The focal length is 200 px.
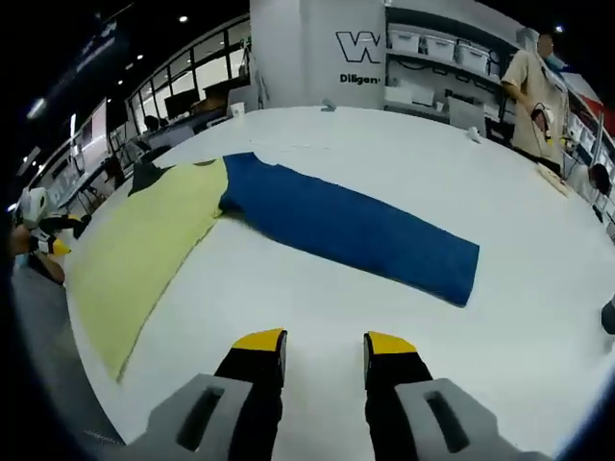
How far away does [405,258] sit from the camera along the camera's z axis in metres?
0.179

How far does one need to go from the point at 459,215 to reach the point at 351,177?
0.171m

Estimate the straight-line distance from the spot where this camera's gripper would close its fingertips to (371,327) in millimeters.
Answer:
33

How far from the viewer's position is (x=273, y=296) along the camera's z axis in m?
0.163

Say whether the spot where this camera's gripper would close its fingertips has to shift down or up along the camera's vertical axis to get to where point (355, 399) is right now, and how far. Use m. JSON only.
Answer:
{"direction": "down", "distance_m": 0.049}

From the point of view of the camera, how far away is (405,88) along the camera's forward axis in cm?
139.4

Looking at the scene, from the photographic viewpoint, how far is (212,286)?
17.1 centimetres

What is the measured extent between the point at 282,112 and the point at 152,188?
27.38 inches

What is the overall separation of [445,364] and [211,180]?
0.397 meters

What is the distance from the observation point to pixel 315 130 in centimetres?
51.0

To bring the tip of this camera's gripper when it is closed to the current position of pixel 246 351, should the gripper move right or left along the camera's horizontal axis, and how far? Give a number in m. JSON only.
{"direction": "left", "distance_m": 0.044}

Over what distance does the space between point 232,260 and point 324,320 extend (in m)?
0.111

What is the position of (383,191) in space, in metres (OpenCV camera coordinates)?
(0.092, -0.067, 0.267)

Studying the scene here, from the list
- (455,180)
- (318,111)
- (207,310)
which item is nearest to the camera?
(207,310)

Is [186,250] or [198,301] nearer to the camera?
[198,301]

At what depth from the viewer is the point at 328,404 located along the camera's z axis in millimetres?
100

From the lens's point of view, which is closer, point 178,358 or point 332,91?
point 178,358

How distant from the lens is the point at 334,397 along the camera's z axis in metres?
0.104

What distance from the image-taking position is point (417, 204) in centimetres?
24.4

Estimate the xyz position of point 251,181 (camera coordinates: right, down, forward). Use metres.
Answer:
(-0.101, -0.090, 0.289)

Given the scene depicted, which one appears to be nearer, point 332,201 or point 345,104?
point 332,201

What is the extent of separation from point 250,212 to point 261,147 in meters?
0.284

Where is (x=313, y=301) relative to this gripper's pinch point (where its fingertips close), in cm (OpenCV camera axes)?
(-1.4, -0.6, 3.1)

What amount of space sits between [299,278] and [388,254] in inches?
3.39

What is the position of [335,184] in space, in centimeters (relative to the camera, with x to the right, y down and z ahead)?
(2.6, -7.7, 27.6)

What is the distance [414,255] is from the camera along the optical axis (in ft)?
0.591

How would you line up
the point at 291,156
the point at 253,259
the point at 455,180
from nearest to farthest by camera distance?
1. the point at 253,259
2. the point at 455,180
3. the point at 291,156
